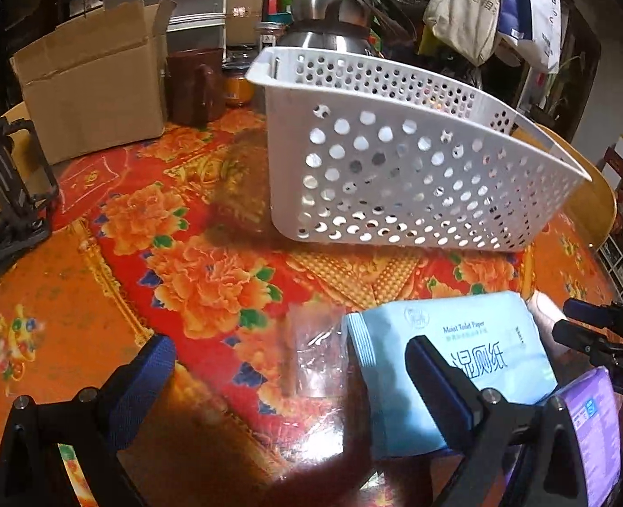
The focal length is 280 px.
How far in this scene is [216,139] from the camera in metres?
0.32

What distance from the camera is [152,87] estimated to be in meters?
0.26

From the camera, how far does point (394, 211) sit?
0.18m

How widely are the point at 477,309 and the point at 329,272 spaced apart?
0.357 feet

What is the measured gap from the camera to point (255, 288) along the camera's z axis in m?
0.18

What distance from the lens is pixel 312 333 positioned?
0.16 metres

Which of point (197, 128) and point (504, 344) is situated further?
point (197, 128)

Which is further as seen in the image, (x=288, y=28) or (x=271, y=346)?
(x=288, y=28)

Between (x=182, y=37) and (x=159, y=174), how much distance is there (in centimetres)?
27.5

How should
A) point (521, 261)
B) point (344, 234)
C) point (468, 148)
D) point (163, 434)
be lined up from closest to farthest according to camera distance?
point (163, 434) → point (468, 148) → point (344, 234) → point (521, 261)

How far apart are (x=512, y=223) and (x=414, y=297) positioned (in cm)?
11.3

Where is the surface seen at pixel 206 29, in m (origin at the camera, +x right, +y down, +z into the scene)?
(-0.172, -0.390, 0.334)

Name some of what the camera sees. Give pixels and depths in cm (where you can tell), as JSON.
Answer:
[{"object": "black holder", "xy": [9, 182]}, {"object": "cardboard box", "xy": [95, 88], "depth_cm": 21.8}, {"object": "white perforated basket", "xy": [409, 169], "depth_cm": 14.6}, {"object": "steel kettle", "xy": [333, 12]}, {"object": "clear plastic wrapper", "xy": [315, 354]}, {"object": "purple pack", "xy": [597, 438]}]

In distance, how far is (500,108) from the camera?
258mm

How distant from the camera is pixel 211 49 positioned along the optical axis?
0.32 meters

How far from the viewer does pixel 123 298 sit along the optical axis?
0.16 m

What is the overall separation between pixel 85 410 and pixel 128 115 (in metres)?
0.36

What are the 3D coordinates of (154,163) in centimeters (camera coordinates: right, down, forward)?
(-18.1, -10.6, 27.2)
